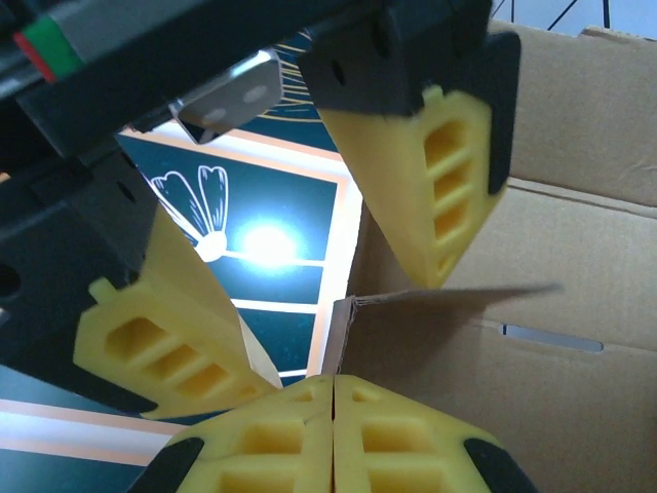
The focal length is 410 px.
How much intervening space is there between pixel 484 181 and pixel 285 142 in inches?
17.96

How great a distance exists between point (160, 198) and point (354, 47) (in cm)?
44.9

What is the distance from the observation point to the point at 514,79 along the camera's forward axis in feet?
0.259

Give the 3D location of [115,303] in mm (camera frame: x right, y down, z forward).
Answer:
(-36, 9, 69)

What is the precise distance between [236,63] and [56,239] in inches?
1.49

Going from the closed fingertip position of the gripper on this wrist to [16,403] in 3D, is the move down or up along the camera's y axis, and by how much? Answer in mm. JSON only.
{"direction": "down", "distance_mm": 118}

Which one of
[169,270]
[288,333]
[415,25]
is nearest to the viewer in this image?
[415,25]

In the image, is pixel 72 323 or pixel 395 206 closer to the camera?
pixel 72 323

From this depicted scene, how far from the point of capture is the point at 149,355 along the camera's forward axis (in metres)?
0.081

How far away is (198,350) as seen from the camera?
86 millimetres

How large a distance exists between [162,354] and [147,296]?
0.017m

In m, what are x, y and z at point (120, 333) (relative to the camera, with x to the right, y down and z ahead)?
(-0.041, 0.017, 0.079)

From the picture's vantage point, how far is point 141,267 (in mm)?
72

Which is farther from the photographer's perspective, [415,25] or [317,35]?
[317,35]

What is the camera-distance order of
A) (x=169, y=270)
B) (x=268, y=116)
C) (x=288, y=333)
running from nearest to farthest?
(x=169, y=270) → (x=288, y=333) → (x=268, y=116)

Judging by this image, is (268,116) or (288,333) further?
(268,116)

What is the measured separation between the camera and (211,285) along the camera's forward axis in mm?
112

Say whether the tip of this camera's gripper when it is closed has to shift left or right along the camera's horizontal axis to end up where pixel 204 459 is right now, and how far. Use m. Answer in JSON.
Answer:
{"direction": "left", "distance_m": 0.019}

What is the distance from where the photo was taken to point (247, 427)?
2.74 inches

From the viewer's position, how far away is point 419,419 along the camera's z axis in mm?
70

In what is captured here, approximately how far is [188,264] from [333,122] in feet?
0.179

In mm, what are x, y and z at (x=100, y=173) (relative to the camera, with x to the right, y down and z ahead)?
(-45, -15, 81)

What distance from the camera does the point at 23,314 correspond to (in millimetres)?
64

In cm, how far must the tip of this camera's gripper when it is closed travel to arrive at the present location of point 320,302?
38.7

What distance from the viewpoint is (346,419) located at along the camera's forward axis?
70 mm

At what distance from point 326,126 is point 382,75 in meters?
0.047

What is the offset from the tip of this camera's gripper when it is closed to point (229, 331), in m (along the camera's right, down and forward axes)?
(-0.025, -0.014, 0.005)
